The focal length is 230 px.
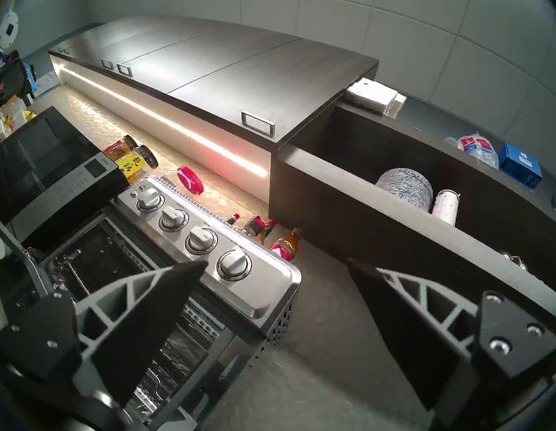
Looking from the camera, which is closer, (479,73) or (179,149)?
(179,149)

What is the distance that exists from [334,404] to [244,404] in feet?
0.746

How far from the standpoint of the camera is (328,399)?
538 mm

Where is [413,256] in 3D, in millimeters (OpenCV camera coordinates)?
(337, 105, 550)

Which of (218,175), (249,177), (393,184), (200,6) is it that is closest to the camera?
(393,184)

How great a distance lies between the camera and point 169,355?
286 mm

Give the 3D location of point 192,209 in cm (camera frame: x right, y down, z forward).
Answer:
(-15.6, -1.1, 41.3)

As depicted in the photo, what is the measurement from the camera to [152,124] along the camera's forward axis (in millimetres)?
1024

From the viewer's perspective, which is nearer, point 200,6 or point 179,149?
point 179,149

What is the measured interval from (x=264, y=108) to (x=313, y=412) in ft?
2.755

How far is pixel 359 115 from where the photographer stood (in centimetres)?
78.1

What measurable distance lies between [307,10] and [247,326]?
85.73 inches

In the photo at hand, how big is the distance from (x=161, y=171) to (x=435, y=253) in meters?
1.014

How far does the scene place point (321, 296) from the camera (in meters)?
0.696

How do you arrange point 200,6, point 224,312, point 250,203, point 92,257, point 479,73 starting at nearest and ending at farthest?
point 224,312 → point 92,257 → point 250,203 → point 479,73 → point 200,6

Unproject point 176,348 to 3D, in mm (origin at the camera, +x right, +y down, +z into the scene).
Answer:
(-136, 180, 291)

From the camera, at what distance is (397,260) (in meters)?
0.596

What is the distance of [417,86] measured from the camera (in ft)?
5.001

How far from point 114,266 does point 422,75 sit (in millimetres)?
2018

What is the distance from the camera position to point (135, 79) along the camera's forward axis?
30.88 inches

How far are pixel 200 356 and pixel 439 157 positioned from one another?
0.849m

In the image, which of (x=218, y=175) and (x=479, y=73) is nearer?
(x=218, y=175)

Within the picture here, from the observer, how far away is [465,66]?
122.6 centimetres
